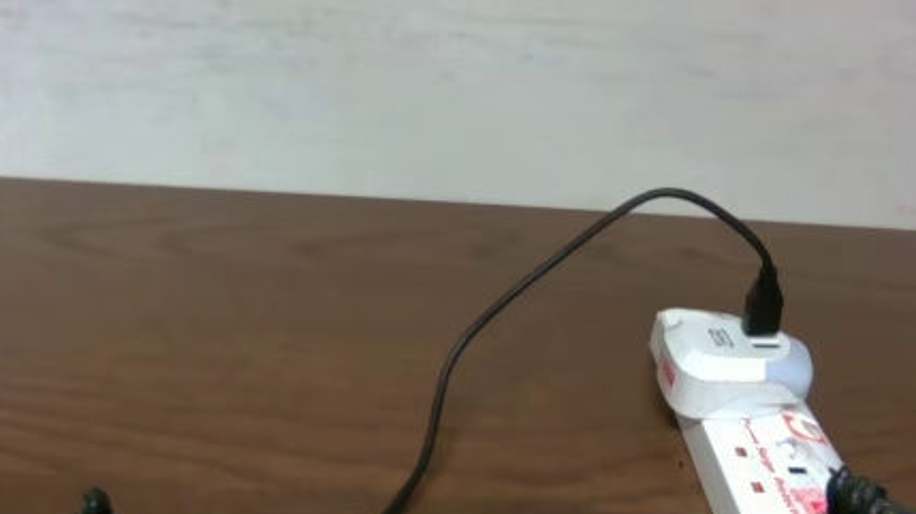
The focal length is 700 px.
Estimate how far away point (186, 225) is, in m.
0.552
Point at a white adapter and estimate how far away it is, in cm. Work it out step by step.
Position in the image: (733, 378)
Edge pixels: (705, 493), (830, 443)
Span in the image = √((830 − 705)² + (493 − 443)²) = 135 px
Physical span ≈ 6.6 cm
Distance from the camera = focal length × physical span / span in the image = 700 × 6.6 / 135 = 34.2 cm
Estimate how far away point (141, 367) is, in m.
0.395
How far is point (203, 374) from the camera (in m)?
0.393
